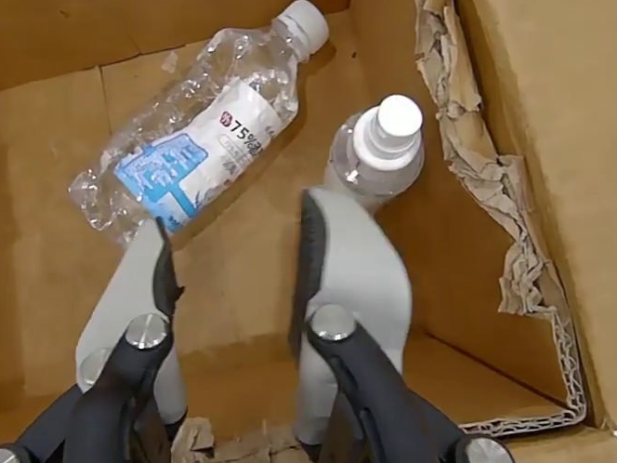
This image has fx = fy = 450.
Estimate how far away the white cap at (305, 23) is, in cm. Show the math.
Actual span: about 3.1 cm
Edges: (291, 4), (322, 46)
Span in pixels = sqrt((322 - 291)^2 + (46 - 4)^2) = 52 px
Depth = focal length * actual span / span in pixels = 450 * 3.1 / 52 = 26.8 cm
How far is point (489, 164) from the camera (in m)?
0.149
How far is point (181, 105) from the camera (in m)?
0.281
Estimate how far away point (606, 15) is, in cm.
13.3
